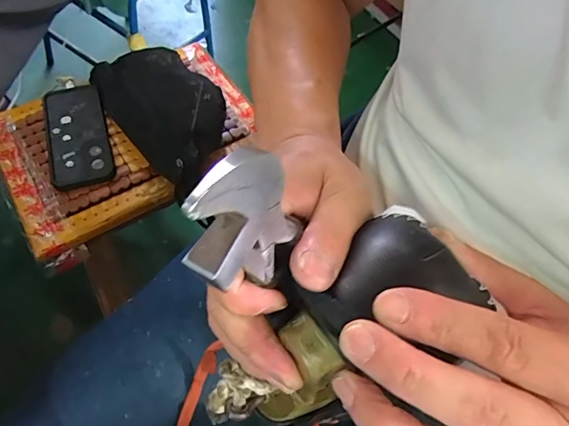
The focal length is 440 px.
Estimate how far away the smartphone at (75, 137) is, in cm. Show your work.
Edge pixels: (65, 88), (84, 187)
Physical span across the line of sight ≈ 13.7 cm
Span in pixels = √((84 - 65)² + (187 - 88)²) = 101 px
Depth = focal length × physical span / span in pixels = 440 × 13.7 / 101 = 59.7 cm
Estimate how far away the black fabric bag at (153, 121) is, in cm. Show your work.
Edge pixels: (97, 65), (194, 186)
Physical span across the line of sight ≈ 21.0 cm
Span in pixels = √((194 - 97)² + (186 - 65)²) = 155 px
Depth = focal length × physical span / span in pixels = 440 × 21.0 / 155 = 59.6 cm
